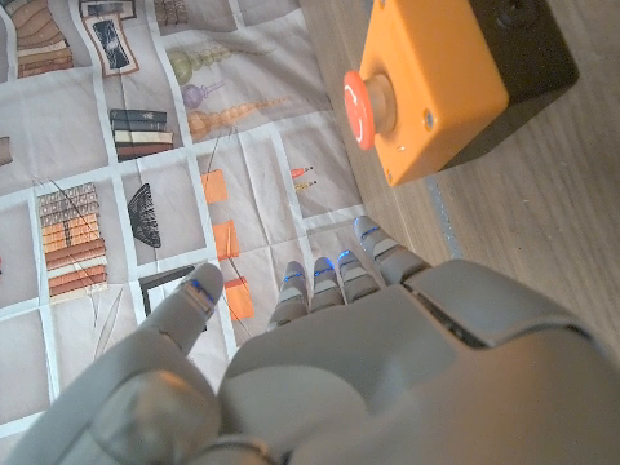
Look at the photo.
Estimate the camera's range to pixel (x=394, y=65). Report lengths in cm. Return JSON.

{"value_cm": 13.8}

Estimate the camera's range to pixel (x=3, y=442). Report lengths in cm. Return JSON.

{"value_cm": 45.8}

Estimate the camera's range to pixel (x=107, y=335). Report lengths in cm. Return JSON.

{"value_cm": 48.5}

